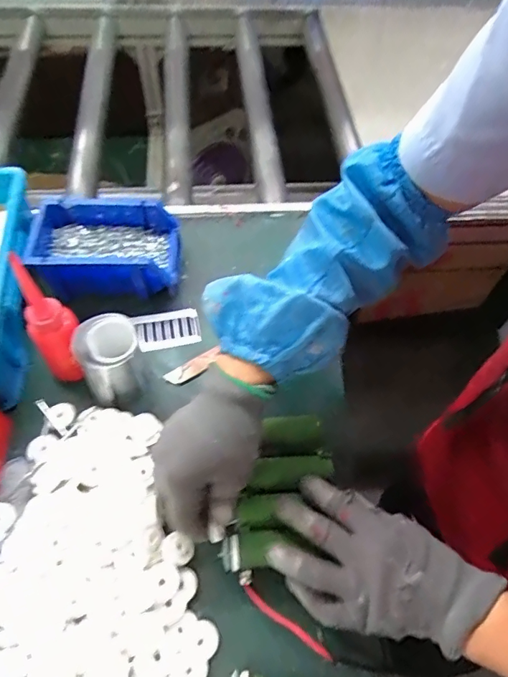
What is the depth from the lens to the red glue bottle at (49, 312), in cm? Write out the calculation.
Edges: (9, 256), (83, 377)
Physical size across the line of sight ≈ 13.3 cm
Size in the image = √((83 - 9)² + (377 - 256)²) = 142 px
Focal length ≈ 450 px
Depth = focal length × physical size / size in the image = 450 × 13.3 / 142 = 42.1 cm
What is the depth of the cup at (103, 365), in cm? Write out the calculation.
Edges: (107, 313), (107, 406)
Physical size across the line of sight ≈ 9.3 cm
Size in the image = 406 - 313 = 93 px
Depth = focal length × physical size / size in the image = 450 × 9.3 / 93 = 45.0 cm
